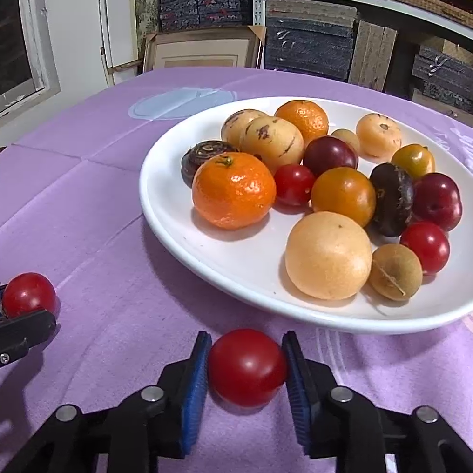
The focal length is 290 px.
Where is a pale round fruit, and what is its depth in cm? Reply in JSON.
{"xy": [327, 250], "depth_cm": 11.9}
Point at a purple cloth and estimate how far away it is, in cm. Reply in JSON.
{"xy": [35, 193], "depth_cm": 21.9}
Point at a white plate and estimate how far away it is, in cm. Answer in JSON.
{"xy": [242, 262], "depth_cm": 15.0}
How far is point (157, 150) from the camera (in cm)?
18.1
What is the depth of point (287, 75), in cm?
47.4
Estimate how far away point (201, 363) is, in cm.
9.9
